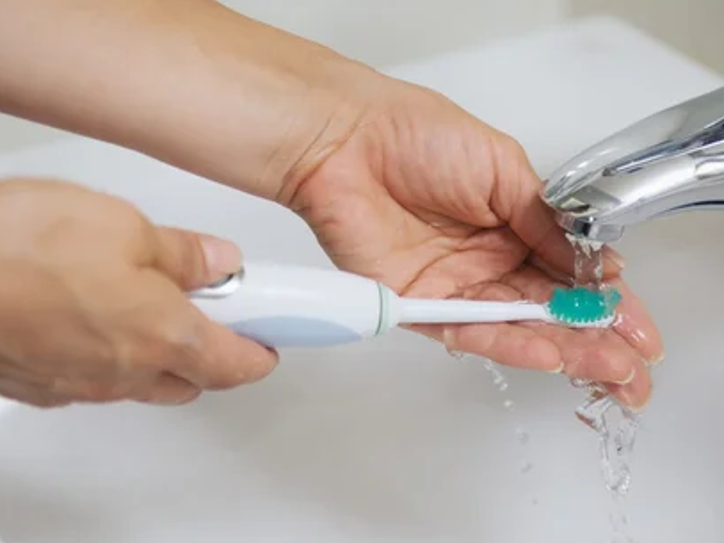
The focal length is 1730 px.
### what depth is the electric toothbrush at
A. 34.7 inches B. 85.1 inches C. 22.1 inches D. 54.3 inches
C

### Work out how far the spot at pixel x=465, y=276 is from the camera's viewpoint.
A. 14.3 inches B. 49.9 inches C. 26.7 inches D. 93.0 inches
C

### From the camera's point of view, is the spot at pixel x=369, y=216 more than 60 inches away?
A. No B. Yes
A

### How far off is the spot at pixel x=152, y=32 from the faucet spout at x=694, y=155?
A. 33.9 inches B. 16.7 inches C. 8.2 inches
C

### What depth would a depth sensor at the camera report for the faucet spout at x=694, y=155?
A. 23.0 inches B. 14.3 inches
A

### What is the distance between the camera and the spot at pixel x=571, y=278?
A. 18.1 inches B. 55.8 inches C. 26.3 inches D. 38.3 inches
C

### The spot at pixel x=152, y=32 — depth?
A. 6.7 inches B. 25.5 inches C. 16.3 inches D. 10.5 inches
B

